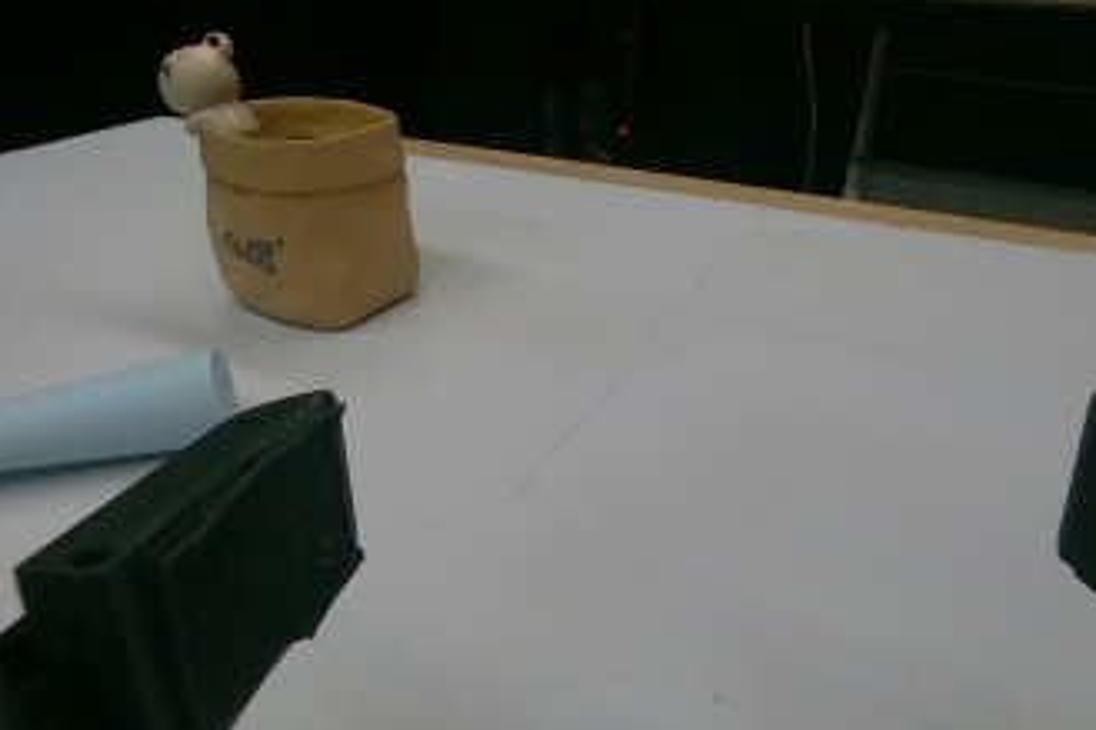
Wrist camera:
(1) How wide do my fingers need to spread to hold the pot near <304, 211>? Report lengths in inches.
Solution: 3.1 in
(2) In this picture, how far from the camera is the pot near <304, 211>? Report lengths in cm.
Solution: 27.1 cm
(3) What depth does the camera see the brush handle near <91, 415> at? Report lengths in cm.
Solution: 21.4 cm
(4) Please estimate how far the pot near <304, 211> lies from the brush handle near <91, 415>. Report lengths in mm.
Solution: 101 mm
